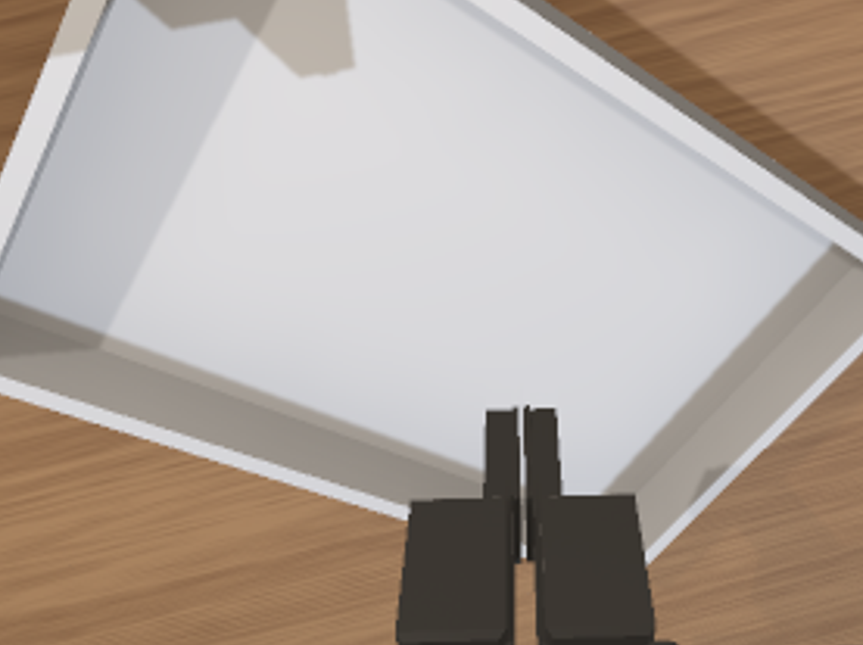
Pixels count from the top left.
Between the tray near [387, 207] and pixel [20, 450], the closer to the fingers is the tray.
Measured from the camera, pixel [191, 113] is 19.5 cm away.
Compared with the jaws, pixel [191, 113] is off to the left.
